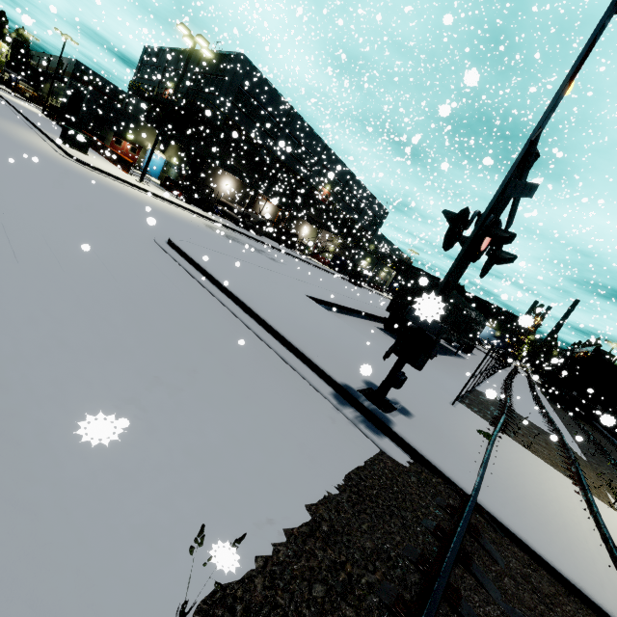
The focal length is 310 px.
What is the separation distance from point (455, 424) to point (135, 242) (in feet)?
31.9

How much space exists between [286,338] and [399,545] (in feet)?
14.2

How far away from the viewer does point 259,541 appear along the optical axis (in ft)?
8.46

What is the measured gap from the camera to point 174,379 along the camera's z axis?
399cm

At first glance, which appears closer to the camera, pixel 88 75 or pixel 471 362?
pixel 471 362

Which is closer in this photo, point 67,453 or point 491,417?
point 67,453

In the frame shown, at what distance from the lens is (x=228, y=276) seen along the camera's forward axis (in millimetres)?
9453

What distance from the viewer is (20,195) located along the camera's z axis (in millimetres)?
7594

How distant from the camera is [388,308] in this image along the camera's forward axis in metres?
18.4

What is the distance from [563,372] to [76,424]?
1142 centimetres

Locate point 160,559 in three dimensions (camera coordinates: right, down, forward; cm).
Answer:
(-101, 172, 212)

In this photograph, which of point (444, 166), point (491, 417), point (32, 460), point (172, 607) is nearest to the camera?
point (172, 607)

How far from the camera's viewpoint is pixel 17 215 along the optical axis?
6355 millimetres

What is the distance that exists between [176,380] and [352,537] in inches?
106

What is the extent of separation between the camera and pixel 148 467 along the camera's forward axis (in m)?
2.69

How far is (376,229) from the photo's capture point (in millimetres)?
63719

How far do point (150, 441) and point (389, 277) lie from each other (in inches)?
2396

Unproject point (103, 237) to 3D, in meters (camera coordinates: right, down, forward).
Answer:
(-5.18, -1.79, 7.80)

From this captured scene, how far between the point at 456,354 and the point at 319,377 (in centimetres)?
2586

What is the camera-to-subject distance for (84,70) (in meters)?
59.5

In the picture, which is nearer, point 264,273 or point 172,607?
point 172,607

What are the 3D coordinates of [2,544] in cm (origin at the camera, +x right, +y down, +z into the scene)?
(-179, 138, 180)

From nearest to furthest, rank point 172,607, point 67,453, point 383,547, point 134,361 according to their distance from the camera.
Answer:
point 172,607
point 67,453
point 383,547
point 134,361
